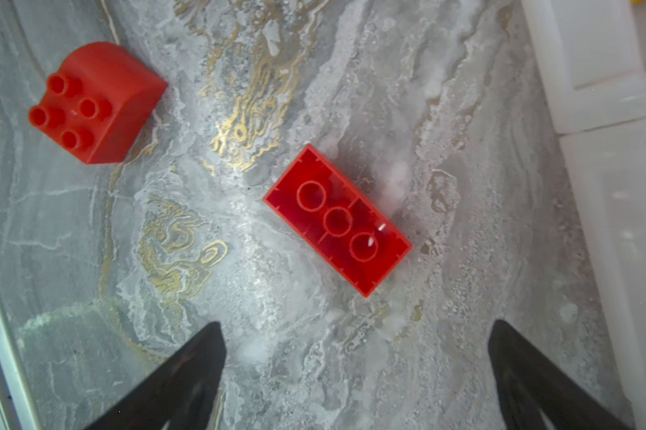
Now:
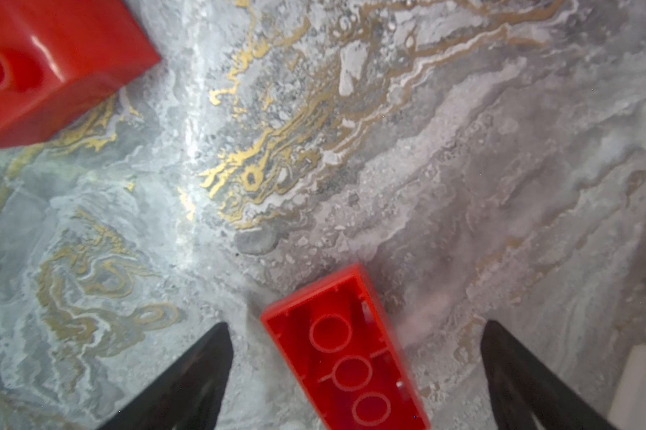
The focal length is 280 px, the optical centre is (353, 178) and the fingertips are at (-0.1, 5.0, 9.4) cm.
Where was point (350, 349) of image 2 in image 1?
[329, 203]
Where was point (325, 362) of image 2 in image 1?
[317, 220]
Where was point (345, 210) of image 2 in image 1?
[305, 129]
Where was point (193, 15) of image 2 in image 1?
[177, 51]
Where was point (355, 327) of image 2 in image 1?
[326, 187]
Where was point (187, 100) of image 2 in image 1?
[189, 100]
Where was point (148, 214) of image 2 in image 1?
[188, 182]
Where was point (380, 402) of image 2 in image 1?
[367, 239]
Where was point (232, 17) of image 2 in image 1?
[197, 42]
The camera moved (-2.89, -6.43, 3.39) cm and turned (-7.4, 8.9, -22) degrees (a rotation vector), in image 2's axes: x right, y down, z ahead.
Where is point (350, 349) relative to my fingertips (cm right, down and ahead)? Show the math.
Same point in image 1: (329, 203)
Lens distortion: small
Corrected for the turn = (329, 203) rotated by (7.4, -8.9, 22) degrees = (284, 148)
Disparity in y = 148 − 349 = -201 px
Pixels from centre = 148 − 178 = -30 px
Depth = (focal length × move down − pixels from centre × move ahead) ÷ disparity = (280 × (-6.43) − (-30) × 3.39) ÷ (-201) = (-1800.4 − (-101.7)) ÷ (-201) = -1698.7 ÷ (-201) = 8.5 cm
Right of the camera ≈ -0.1 cm
Down from the camera ≈ 4.9 cm
Offset = (right, down, depth) − fingertips = (-0.1, 4.9, 8.5) − (-0.1, 5.0, 9.4) = (0.0, -0.1, -0.9) cm
Between the fingers? yes
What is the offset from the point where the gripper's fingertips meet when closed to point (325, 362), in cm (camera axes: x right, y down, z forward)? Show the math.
Same point in image 1: (317, 220)
Lens distortion: small
Corrected for the turn = (317, 220) rotated by (7.4, -8.9, 22) degrees = (266, 160)
Disparity in y = 160 − 362 = -202 px
Pixels from centre = 160 − 178 = -18 px
Depth = (focal length × move down − pixels from centre × move ahead) ÷ disparity = (280 × (-6.43) − (-18) × 3.39) ÷ (-202) = (-1800.4 − (-61.02)) ÷ (-202) = -1739.38 ÷ (-202) = 8.6 cm
Right of the camera ≈ -0.9 cm
Down from the camera ≈ 5.3 cm
Offset = (right, down, depth) − fingertips = (-0.9, 5.3, 8.6) − (-0.1, 5.0, 9.4) = (-0.8, 0.3, -0.8) cm
Between the fingers? yes
